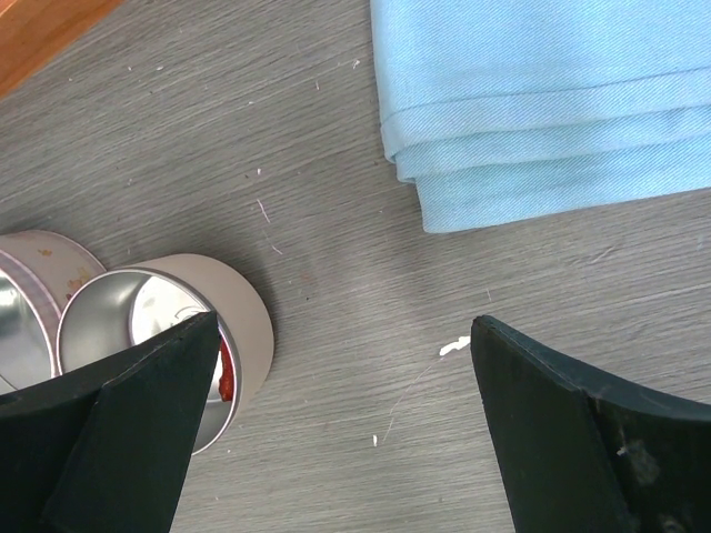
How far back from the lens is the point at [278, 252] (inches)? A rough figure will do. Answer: 11 in
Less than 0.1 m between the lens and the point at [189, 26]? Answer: nope
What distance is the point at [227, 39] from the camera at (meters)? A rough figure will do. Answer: 0.26 m
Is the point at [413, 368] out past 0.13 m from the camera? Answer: yep
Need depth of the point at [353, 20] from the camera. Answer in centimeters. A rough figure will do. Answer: 25 cm
